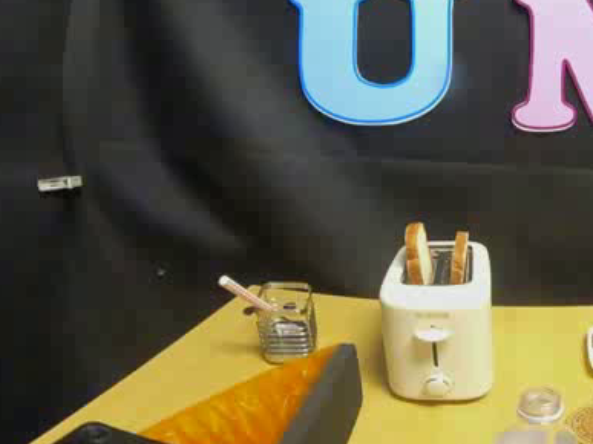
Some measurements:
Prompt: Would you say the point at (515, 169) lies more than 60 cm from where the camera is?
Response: Yes

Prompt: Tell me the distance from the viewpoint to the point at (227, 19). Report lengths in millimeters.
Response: 880 mm

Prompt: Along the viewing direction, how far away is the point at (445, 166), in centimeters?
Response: 83 cm

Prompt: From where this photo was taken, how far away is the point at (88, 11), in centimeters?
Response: 97 cm

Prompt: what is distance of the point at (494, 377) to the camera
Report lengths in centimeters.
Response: 58 cm

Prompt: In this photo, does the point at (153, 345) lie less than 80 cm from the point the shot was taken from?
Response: No

